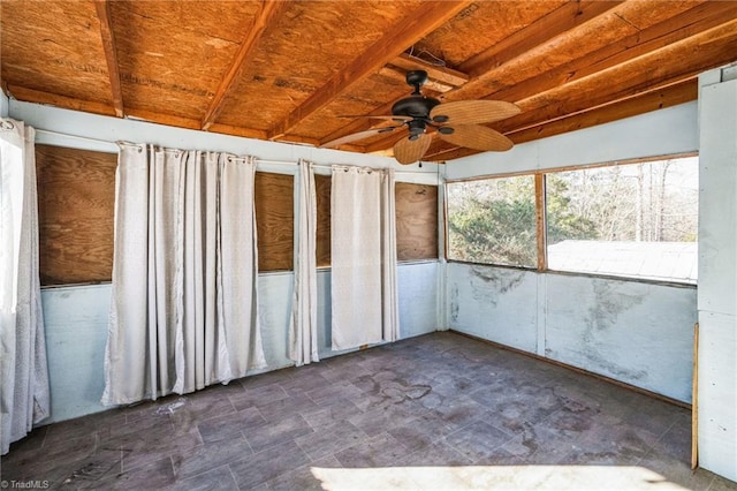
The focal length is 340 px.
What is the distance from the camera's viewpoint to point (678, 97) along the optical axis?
9.10 feet

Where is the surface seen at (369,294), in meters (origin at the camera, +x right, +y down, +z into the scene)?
(0.01, 0.60, 4.20)

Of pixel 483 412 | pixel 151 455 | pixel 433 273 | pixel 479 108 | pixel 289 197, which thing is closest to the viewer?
pixel 479 108

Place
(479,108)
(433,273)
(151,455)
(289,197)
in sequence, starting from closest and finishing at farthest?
(479,108), (151,455), (289,197), (433,273)

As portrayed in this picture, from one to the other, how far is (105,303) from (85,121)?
1480mm

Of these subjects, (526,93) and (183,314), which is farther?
(183,314)

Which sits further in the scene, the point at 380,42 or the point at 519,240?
the point at 519,240

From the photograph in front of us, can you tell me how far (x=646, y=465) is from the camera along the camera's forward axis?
215 cm

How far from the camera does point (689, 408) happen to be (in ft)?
9.08

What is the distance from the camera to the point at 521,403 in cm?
293

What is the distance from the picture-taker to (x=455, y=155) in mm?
4641

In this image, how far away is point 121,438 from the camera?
2.47 m

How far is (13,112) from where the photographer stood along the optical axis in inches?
99.4

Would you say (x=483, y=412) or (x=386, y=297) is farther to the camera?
(x=386, y=297)

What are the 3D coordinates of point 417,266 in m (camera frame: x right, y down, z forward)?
(0.68, 0.30, 4.81)

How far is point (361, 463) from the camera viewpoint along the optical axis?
87.0 inches

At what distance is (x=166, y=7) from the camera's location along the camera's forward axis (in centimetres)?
162

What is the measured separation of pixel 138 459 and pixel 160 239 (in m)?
1.64

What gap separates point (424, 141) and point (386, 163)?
2.02 m

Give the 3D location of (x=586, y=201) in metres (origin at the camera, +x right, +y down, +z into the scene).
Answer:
(2.23, -0.45, 3.52)

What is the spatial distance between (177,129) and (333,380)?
2788mm

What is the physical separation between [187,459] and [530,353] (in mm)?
3516

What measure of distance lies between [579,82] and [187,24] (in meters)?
2.58
